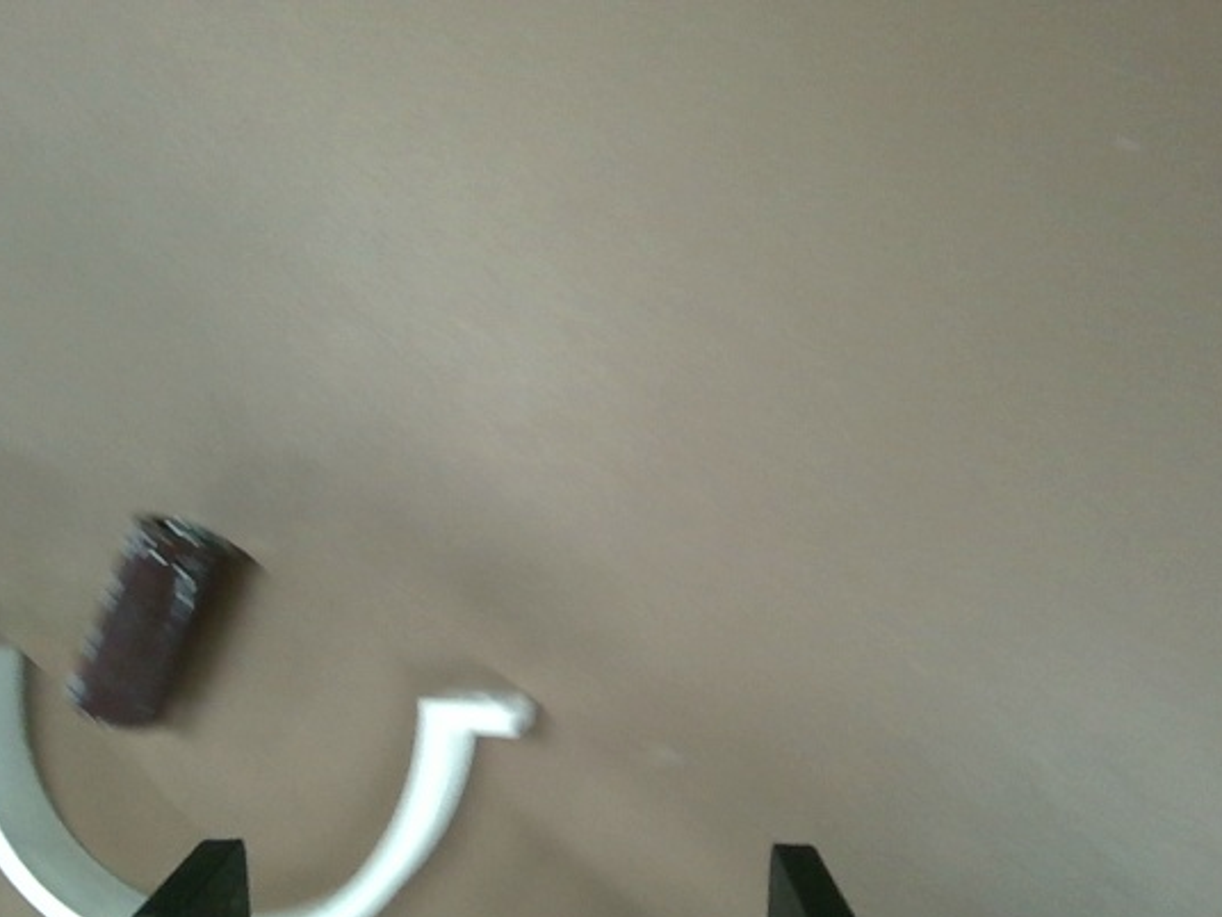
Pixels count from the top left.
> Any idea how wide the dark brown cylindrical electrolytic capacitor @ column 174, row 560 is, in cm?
Probably around 2.7 centimeters.
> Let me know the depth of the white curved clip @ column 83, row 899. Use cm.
Roughly 27.5 centimeters from the viewpoint.
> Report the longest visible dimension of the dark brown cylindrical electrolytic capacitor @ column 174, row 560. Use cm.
That's around 6.4 centimeters.
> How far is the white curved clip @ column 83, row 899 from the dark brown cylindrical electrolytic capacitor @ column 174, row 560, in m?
About 0.112 meters.
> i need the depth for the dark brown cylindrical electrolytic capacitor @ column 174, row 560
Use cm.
I'd estimate 26.4 centimeters.
